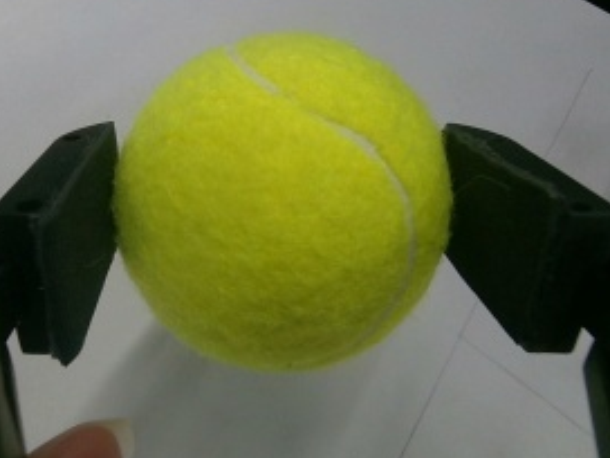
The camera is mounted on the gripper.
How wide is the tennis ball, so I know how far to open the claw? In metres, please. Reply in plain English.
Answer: Around 0.067 m, I'd say.
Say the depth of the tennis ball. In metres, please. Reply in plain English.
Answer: Looks like 0.081 m.
